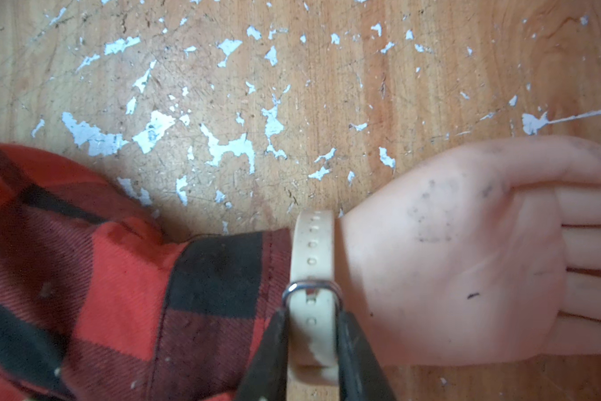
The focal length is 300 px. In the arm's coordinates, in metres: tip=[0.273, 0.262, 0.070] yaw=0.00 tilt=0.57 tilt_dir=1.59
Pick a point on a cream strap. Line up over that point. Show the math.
Cream strap: at (313, 293)
Going straight down, the gripper lands at: (313, 332)
Error right in the image ~ 0.000 m
Error up in the image ~ 0.012 m
Image right, in the arm's axes = (cos(yaw), sin(yaw)) = (cos(0.00), sin(0.00)) = (1.000, 0.000)
Image up, in the arm's axes = (-sin(yaw), cos(yaw)) = (0.000, 1.000)
Move = error right * image right + error up * image up = 0.000 * (1.000, 0.000) + 0.012 * (0.000, 1.000) = (0.000, 0.012) m
Target = tip + move = (0.273, 0.262) + (0.000, 0.012) = (0.273, 0.274) m
Length of the move = sqrt(0.000**2 + 0.012**2) = 0.012 m
Lined up before the move (within 0.02 m)? 0.012 < 0.02, so yes
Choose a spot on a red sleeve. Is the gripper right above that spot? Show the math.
Red sleeve: at (50, 304)
Going straight down, the gripper lands at: (313, 332)
Error right in the image ~ -0.085 m
Error up in the image ~ 0.008 m
Image right, in the arm's axes = (cos(yaw), sin(yaw)) = (cos(0.00), sin(0.00)) = (1.000, 0.000)
Image up, in the arm's axes = (-sin(yaw), cos(yaw)) = (0.000, 1.000)
Move = error right * image right + error up * image up = -0.085 * (1.000, 0.000) + 0.008 * (0.000, 1.000) = (-0.085, 0.008) m
Target = tip + move = (0.273, 0.262) + (-0.085, 0.008) = (0.188, 0.270) m
Length of the move = sqrt((-0.085)**2 + 0.008**2) = 0.085 m
Lined up (within 0.02 m)? 0.085 >= 0.02, so no
